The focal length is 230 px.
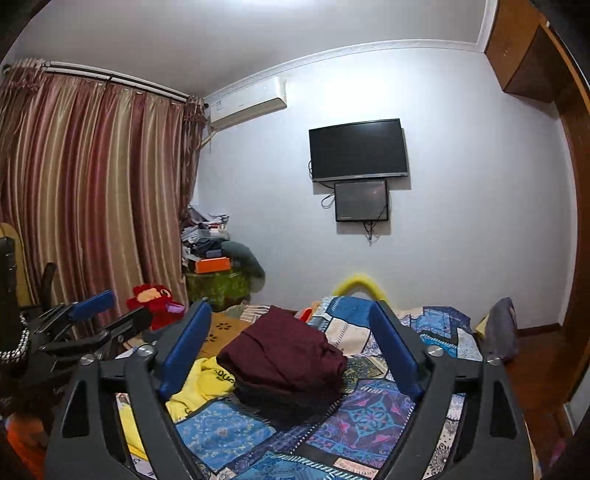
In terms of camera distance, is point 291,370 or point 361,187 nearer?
point 291,370

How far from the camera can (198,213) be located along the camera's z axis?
2061mm

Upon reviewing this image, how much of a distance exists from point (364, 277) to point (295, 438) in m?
1.395

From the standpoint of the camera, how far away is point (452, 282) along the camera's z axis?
1320mm

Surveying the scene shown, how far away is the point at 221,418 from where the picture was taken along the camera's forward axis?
421mm

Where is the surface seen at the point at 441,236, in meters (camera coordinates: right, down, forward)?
(1.080, -0.059, 1.333)

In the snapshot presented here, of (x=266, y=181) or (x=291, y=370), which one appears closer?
(x=291, y=370)

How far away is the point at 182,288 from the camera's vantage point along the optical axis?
1787 millimetres

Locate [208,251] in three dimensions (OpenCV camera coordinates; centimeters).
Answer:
(-61.6, 5.0, 169.1)

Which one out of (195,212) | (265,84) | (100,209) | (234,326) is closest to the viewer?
(234,326)

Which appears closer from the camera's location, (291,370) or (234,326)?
(291,370)

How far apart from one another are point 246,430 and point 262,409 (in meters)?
0.076

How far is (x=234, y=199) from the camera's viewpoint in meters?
2.052

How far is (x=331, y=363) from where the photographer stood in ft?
1.345

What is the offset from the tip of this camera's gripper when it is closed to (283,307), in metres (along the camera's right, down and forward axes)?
(-0.042, 0.515, 1.831)

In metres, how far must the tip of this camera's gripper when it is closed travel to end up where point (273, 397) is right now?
0.427

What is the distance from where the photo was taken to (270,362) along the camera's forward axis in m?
0.440

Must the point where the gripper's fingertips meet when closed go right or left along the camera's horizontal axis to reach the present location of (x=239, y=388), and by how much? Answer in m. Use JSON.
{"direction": "left", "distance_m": 0.120}

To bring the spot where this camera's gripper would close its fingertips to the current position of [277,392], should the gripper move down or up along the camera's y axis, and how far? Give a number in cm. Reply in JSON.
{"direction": "down", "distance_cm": 27.3}

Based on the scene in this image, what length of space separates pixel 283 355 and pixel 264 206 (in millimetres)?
1594

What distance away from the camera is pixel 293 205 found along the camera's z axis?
5.947 feet

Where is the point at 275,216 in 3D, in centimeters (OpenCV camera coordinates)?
(-10.7, -23.7, 189.5)

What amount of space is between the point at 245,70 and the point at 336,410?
2.417 metres

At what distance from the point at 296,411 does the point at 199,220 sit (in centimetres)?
192.5

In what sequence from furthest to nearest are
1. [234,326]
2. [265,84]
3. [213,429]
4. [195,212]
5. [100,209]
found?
[195,212], [265,84], [100,209], [234,326], [213,429]

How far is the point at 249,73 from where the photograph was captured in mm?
1710

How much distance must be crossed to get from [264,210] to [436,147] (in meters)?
1.479
